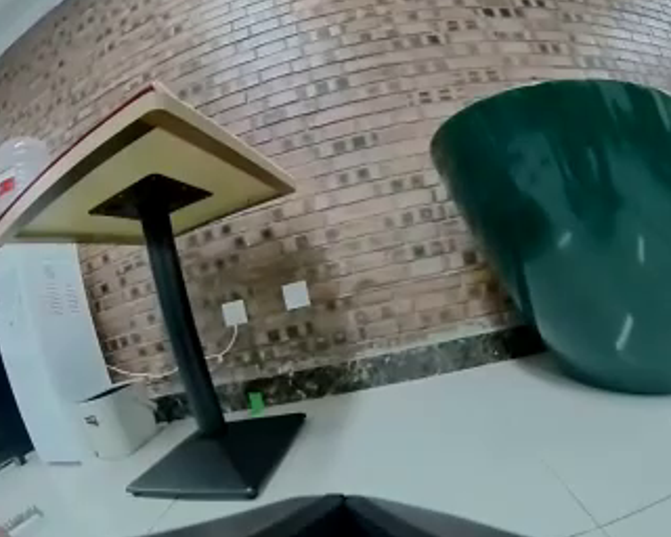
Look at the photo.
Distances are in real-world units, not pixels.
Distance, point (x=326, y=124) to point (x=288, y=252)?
Somewhere around 46.6 centimetres.
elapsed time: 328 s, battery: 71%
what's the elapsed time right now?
328 s
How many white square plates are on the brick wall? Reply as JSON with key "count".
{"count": 2}
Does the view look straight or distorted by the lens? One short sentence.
The view is distorted, with wide-angle bending of straight lines.
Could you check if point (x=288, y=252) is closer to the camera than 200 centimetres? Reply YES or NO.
YES
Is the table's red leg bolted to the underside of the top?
The leg is black, not red.
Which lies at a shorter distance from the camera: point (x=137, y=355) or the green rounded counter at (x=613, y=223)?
The green rounded counter at (x=613, y=223) is nearer.
